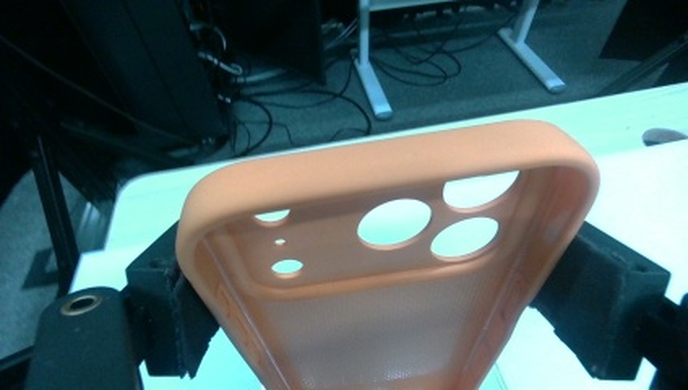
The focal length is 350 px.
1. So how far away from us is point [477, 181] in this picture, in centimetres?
30.9 centimetres from the camera.
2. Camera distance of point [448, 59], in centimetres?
Looks like 160.5 centimetres.
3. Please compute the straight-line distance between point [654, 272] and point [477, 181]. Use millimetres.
The distance is about 254 millimetres.
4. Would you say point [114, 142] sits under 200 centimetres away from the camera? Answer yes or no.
Yes
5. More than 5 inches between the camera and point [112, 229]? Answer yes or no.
Yes
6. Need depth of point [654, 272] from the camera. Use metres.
0.063 metres or so.
